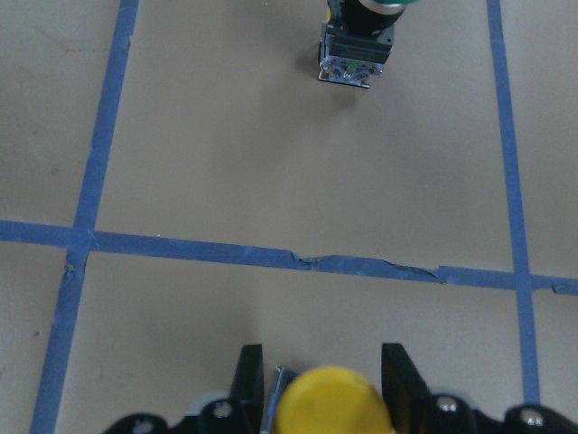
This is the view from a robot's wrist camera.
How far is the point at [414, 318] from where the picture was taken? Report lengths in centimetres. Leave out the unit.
22.3

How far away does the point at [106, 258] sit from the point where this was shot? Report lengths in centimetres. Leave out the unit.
20.5

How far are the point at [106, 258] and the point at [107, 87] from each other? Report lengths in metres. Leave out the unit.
0.094

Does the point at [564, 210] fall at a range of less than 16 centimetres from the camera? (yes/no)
No

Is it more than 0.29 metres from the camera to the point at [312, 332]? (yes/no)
No

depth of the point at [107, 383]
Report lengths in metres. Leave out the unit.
0.192

